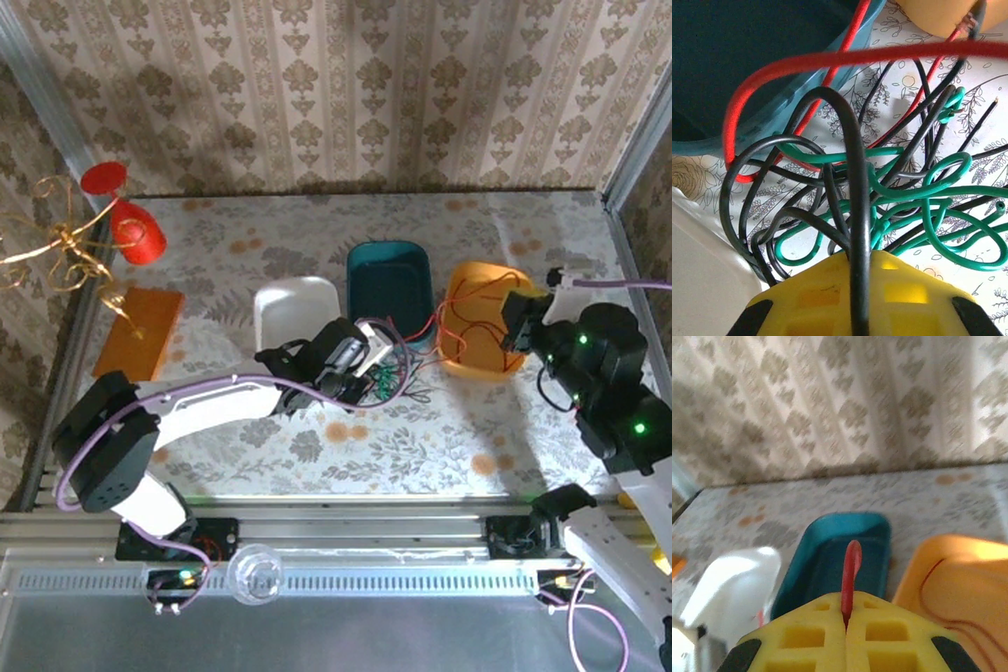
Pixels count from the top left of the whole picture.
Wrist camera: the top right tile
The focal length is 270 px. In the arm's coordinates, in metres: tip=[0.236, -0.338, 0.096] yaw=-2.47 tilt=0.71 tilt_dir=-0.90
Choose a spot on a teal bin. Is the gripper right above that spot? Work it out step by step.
Teal bin: pixel (694, 84)
Going straight down, the gripper lands at: (861, 255)
Offset right in the image ≈ -0.118 m
Offset up in the image ≈ 0.117 m
Image right, in the arm's axes = (cos(yaw), sin(yaw)) = (cos(-2.47), sin(-2.47)) = (-0.783, -0.622)
Image up, in the arm's axes = (-sin(yaw), cos(yaw)) = (0.622, -0.783)
Move = offset right · image right + offset up · image up = -0.118 · (-0.783, -0.622) + 0.117 · (0.622, -0.783) = (0.165, -0.018) m
Target = tip + move = (0.236, -0.338) + (0.165, -0.018) = (0.401, -0.356) m
Length of the move = √(0.165² + (-0.018)²) = 0.166 m
Lined up (within 0.02 m)? 0.166 ≥ 0.02, so no
